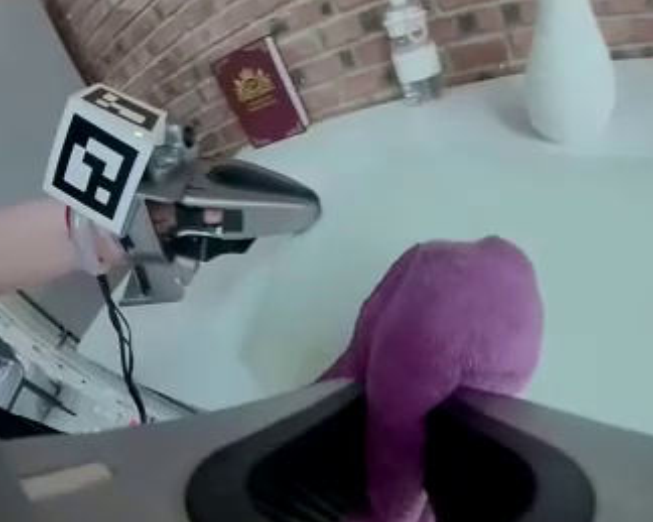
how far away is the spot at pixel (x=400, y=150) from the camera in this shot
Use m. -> 0.410m.
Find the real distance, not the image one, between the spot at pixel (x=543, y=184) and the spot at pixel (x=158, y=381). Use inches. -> 17.5in.
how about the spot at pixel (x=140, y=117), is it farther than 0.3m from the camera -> Nope.
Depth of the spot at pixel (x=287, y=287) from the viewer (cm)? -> 31.5cm.
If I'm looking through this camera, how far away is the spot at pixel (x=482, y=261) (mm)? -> 97mm.
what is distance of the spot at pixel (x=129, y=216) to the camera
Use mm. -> 188mm.
